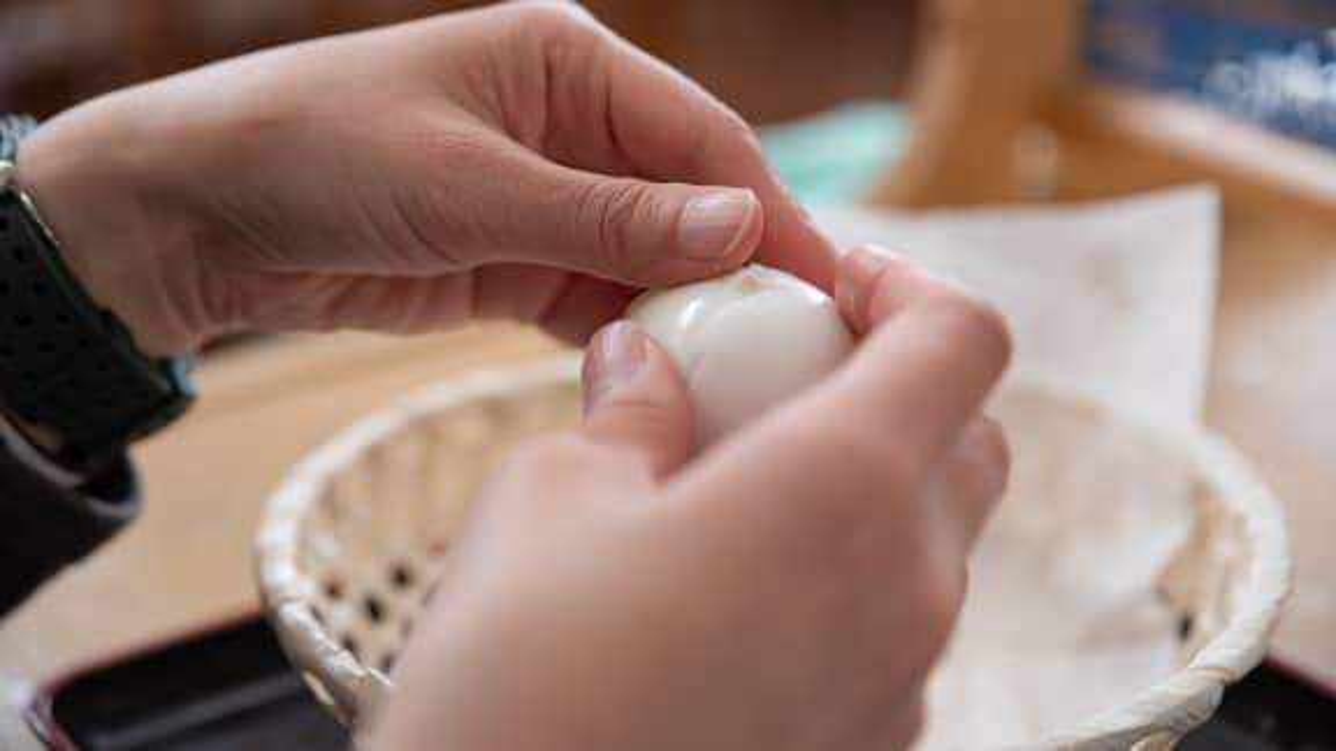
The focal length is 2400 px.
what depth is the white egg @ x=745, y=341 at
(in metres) roughly 0.433 meters
